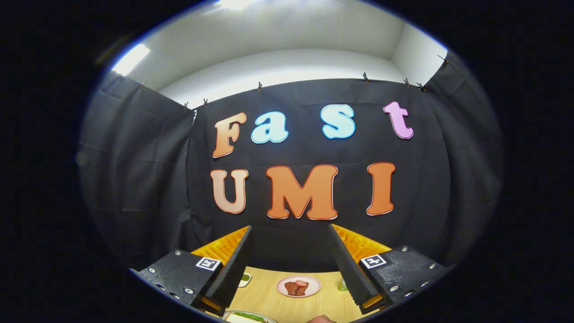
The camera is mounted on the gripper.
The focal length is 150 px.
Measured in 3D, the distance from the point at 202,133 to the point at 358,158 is 1216 millimeters.
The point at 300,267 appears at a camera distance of 683 millimeters.
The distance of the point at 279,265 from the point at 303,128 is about 978 millimeters.
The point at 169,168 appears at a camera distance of 884 millimeters.
